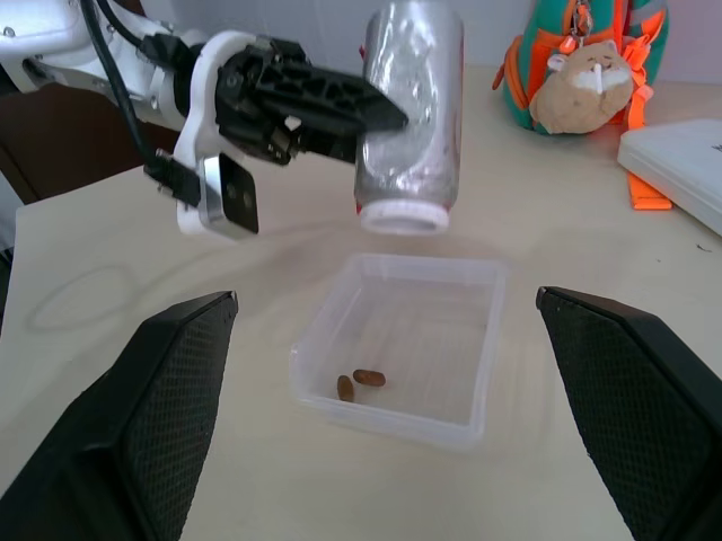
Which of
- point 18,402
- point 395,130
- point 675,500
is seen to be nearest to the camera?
point 675,500

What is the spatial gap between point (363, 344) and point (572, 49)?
0.373 m

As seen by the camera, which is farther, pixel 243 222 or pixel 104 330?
pixel 104 330

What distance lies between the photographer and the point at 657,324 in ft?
0.241

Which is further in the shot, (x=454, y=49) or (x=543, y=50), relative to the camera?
(x=543, y=50)

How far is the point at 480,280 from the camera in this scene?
0.951 ft

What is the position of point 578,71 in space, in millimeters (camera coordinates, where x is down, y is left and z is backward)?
(-186, -210, -416)

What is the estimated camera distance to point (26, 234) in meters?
0.542

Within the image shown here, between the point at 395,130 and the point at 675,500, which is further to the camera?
the point at 395,130

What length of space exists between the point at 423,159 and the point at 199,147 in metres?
0.115

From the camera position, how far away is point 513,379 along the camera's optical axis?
25.5 cm

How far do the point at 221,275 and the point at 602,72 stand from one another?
40.0 cm

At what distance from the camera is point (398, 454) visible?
228 millimetres

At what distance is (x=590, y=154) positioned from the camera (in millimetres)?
466

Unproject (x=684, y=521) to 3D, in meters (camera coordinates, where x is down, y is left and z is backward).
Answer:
(0.034, -0.044, -0.060)

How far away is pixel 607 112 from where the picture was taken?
1.387ft

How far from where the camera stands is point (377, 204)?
21.7 centimetres

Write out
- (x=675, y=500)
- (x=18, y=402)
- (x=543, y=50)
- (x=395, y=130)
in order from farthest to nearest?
(x=543, y=50) → (x=18, y=402) → (x=395, y=130) → (x=675, y=500)

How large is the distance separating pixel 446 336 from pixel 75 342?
0.292 meters

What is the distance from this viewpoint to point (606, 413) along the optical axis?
0.076m

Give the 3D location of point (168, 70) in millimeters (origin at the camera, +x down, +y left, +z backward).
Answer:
(-110, 104, -245)

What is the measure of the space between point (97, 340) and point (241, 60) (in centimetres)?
25.2

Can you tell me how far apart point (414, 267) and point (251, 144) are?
12.7 centimetres
